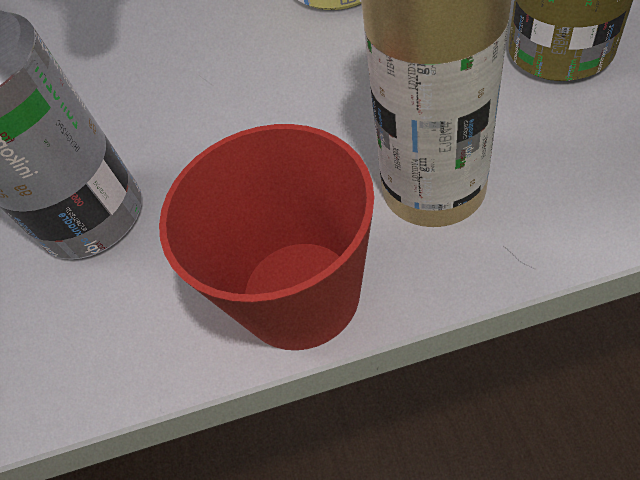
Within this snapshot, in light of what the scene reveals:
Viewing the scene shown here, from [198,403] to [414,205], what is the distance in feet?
0.47

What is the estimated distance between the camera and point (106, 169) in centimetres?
30.5

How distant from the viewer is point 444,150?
25.6 centimetres

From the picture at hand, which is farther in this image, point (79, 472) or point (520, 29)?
point (79, 472)

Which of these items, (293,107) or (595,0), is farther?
(293,107)

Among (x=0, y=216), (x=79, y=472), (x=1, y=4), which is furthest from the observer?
(x=79, y=472)

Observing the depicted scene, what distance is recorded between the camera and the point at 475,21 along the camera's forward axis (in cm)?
20.4

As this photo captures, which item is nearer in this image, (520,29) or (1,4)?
(520,29)

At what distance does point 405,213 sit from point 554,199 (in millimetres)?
79

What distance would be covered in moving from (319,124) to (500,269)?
146mm

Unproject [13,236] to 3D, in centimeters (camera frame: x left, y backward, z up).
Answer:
(18.6, -35.0, 0.2)

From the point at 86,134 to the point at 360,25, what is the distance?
214 mm

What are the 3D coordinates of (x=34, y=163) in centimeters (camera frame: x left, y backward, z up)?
(13.2, -26.7, 3.5)

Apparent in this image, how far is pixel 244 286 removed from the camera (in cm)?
29.7

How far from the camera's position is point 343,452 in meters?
0.89

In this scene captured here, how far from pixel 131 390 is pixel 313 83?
0.729 feet

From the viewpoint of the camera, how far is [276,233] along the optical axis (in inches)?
11.84

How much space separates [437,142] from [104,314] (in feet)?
0.64

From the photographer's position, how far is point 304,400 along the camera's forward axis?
943 millimetres

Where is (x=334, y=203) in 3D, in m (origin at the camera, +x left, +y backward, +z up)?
(-0.007, -0.274, 0.017)

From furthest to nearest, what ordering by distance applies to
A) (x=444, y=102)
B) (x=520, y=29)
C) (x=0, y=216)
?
(x=0, y=216) > (x=520, y=29) > (x=444, y=102)

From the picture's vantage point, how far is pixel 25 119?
25.2cm

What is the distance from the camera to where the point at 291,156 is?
0.27 meters
